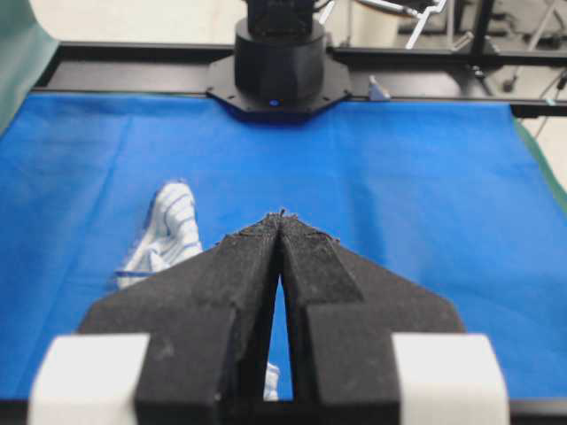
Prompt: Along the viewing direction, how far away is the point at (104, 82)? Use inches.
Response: Around 36in

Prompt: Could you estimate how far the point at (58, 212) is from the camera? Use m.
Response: Around 0.63m

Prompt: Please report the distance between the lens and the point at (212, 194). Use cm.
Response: Around 67cm

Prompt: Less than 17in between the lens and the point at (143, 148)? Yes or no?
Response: No

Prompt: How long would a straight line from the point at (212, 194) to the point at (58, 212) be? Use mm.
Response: Around 175mm

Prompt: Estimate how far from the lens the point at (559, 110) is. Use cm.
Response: Around 87cm

